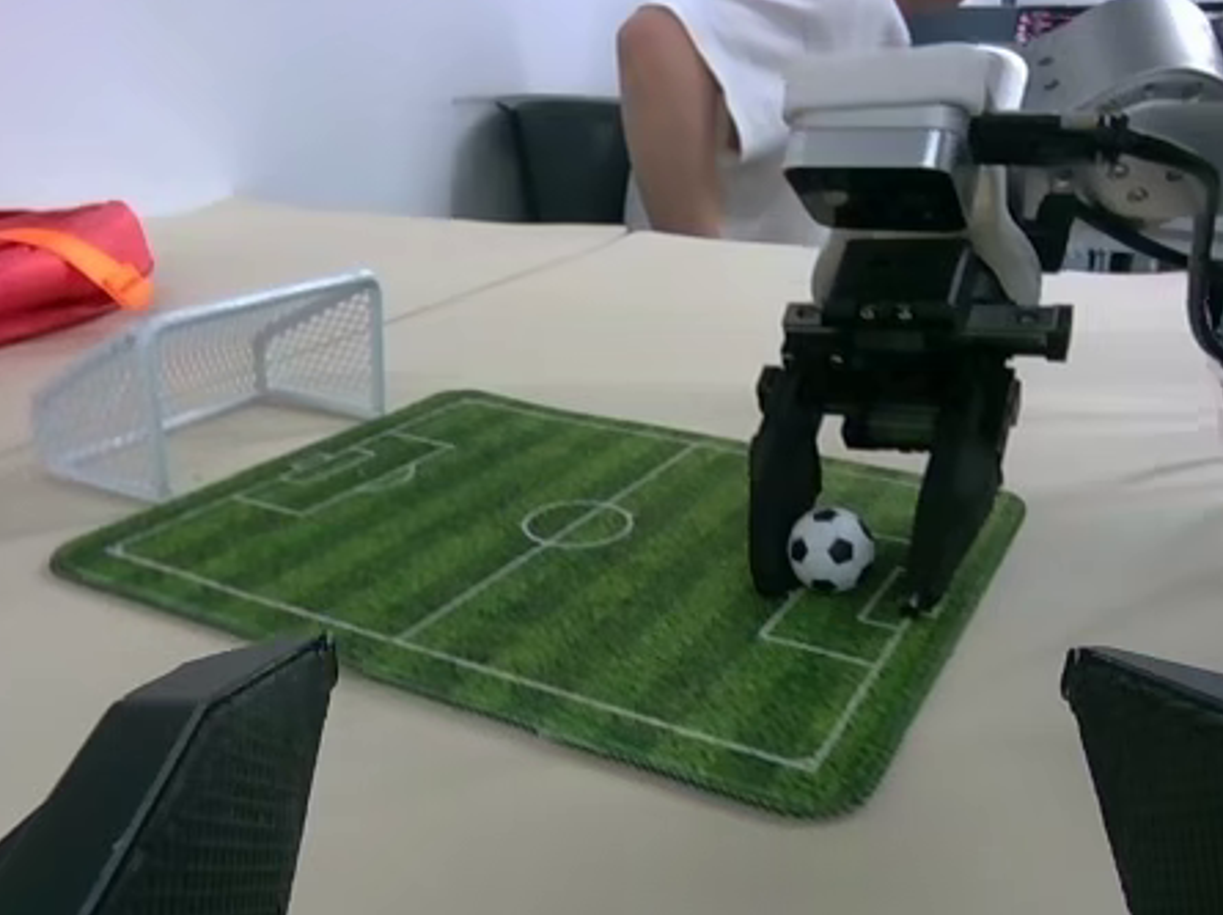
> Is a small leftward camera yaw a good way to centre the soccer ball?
no
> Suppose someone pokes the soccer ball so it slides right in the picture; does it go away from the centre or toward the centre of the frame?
away from the centre
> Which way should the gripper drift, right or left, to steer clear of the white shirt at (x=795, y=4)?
left
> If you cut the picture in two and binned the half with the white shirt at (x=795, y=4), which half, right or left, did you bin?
right
